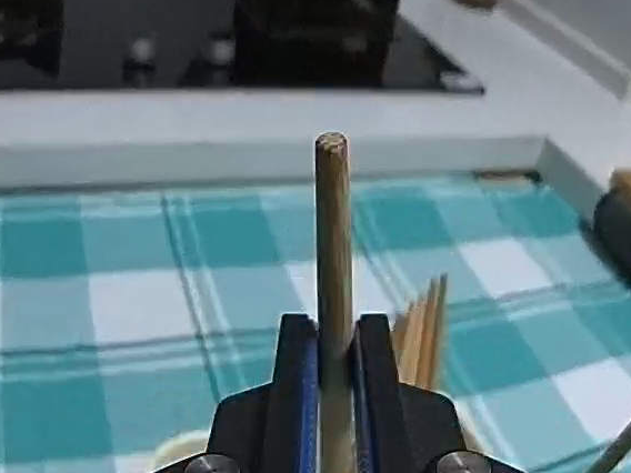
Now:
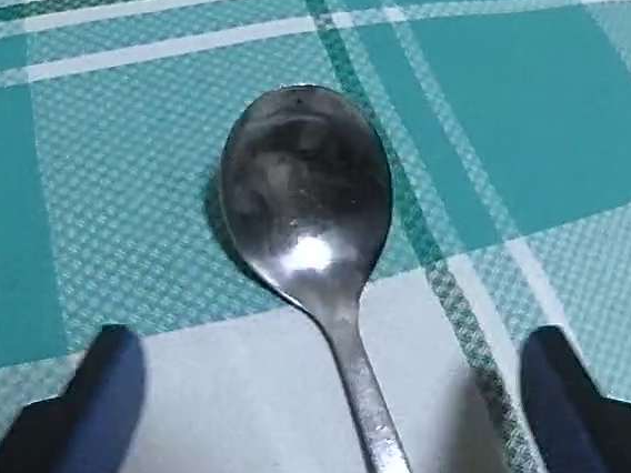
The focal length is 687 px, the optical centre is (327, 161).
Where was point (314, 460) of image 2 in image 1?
out of view
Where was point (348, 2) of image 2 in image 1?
out of view
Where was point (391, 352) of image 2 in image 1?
out of view
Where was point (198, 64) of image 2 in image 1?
out of view
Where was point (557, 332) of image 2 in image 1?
out of view
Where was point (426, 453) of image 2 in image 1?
out of view
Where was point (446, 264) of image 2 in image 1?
out of view
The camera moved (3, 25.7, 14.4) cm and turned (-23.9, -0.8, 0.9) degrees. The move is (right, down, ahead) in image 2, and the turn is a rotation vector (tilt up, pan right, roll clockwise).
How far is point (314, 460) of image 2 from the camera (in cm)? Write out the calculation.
In image 1: out of view, so can't triangulate
Depth ~ 11.8 cm
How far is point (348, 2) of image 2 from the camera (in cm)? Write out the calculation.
In image 1: out of view, so can't triangulate
Depth ~ 18.9 cm
